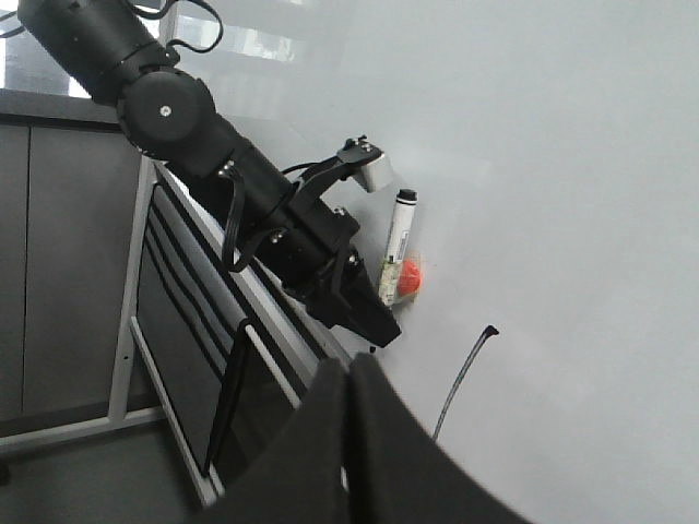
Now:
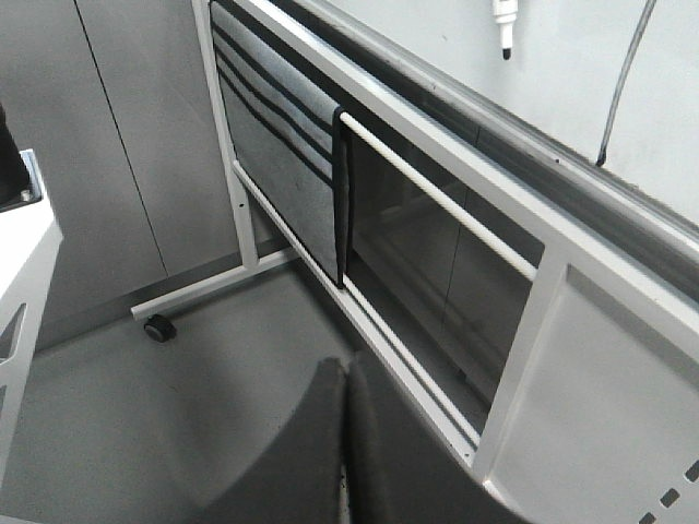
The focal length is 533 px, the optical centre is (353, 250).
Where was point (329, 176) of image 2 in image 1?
[221, 371]
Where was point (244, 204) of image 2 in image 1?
[128, 357]
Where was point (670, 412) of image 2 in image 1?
out of view
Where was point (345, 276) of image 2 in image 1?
[212, 465]
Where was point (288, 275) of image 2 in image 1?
[152, 435]
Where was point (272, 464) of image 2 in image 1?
on the gripper
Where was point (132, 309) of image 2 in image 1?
out of view
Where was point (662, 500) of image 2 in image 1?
out of view
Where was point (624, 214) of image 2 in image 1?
hidden
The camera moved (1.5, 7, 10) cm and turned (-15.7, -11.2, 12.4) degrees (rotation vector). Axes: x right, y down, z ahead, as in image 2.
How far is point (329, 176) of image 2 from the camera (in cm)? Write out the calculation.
Match in image 1: (221, 371)
Lens distortion: small
Corrected for the turn = (221, 371) rotated by (15.7, 11.2, -12.4) degrees = (342, 236)
Disparity in y = 236 − 176 = 60 px
Pixels from centre = 236 − 250 = -14 px
Depth = (focal length × move down − pixels from centre × move ahead) ÷ disparity = (533 × 7 − (-14) × 10) ÷ 60 = (3731 − (-140)) ÷ 60 = 3871 ÷ 60 = 64.5 cm
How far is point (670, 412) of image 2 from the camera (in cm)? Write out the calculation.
Match in image 1: out of view, so can't triangulate
Estimated depth ≈ 34.6 cm
